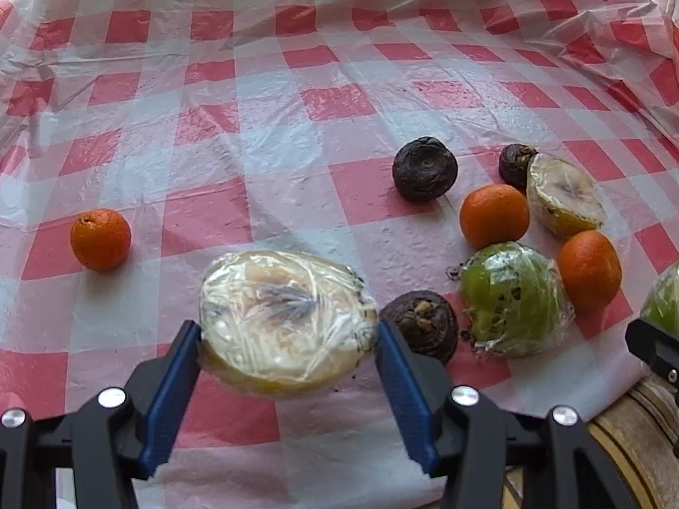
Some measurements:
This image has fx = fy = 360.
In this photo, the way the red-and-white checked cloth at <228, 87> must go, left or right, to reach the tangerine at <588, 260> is right.
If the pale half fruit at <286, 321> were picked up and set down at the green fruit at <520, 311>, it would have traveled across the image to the right.
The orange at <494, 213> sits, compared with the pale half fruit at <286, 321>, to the right in the photo.
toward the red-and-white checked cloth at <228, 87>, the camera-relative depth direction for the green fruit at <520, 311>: farther
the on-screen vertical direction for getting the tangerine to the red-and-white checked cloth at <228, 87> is up
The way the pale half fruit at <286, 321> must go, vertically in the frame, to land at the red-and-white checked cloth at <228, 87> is up.
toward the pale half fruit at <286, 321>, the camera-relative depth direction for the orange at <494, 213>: closer
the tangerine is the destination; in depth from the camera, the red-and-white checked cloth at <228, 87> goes closer
